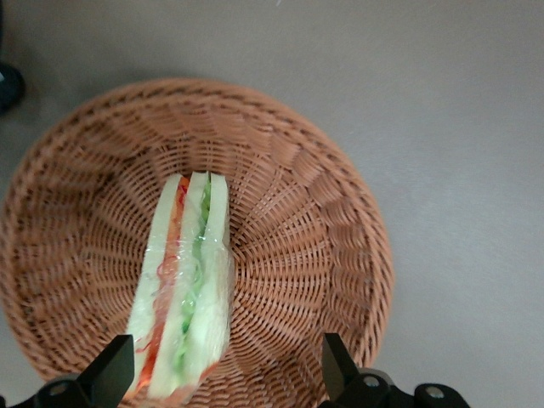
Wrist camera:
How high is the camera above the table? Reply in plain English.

It's 0.275 m up.

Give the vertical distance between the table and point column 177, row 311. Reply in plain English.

Its height is 0.101 m.

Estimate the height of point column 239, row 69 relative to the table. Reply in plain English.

It's 0.000 m up.

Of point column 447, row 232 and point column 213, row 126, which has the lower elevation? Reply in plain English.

Point column 447, row 232 is lower.

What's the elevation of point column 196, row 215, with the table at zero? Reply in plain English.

Its height is 0.052 m.

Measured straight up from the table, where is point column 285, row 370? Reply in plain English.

Its height is 0.020 m.

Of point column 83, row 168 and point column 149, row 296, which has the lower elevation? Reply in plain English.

It's point column 83, row 168.

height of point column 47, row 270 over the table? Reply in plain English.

It's 0.035 m up.

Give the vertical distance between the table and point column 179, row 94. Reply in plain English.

Its height is 0.053 m.

